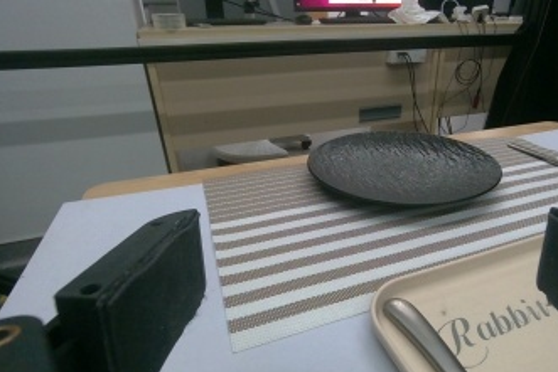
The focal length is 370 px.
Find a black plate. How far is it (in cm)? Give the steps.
Location: (386, 167)
Edge pixels: (309, 168), (499, 168)
Size in the image = 499 - 309 = 190 px
Actual size ≈ 20.0 cm
Depth = focal length * actual size / size in the image = 370 * 20.0 / 190 = 38.9 cm
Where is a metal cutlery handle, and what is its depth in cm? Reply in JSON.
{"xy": [400, 312], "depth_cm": 22.2}
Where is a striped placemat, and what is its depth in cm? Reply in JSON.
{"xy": [311, 248], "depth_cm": 29.6}
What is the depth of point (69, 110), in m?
1.17
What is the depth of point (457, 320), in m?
0.22
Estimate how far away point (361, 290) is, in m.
0.25
